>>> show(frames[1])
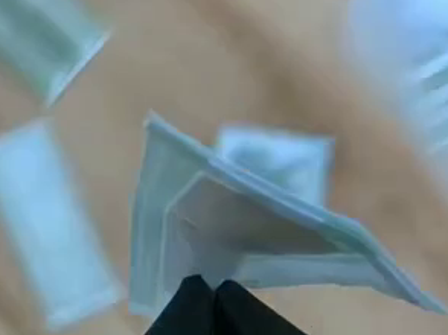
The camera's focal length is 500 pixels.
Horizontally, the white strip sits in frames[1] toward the left.
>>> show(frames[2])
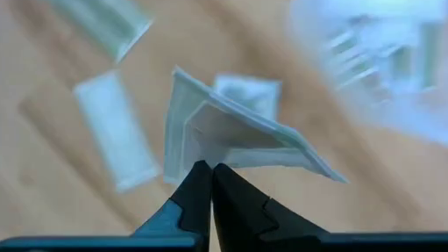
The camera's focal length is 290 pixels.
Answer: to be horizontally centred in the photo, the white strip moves right.
